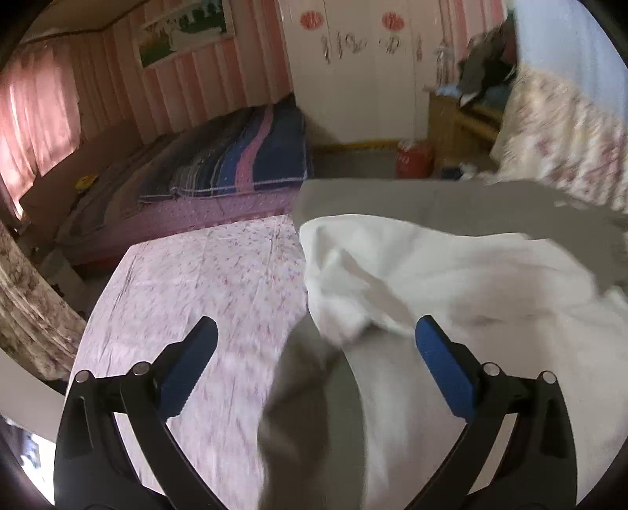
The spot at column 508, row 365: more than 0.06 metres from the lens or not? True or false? True.
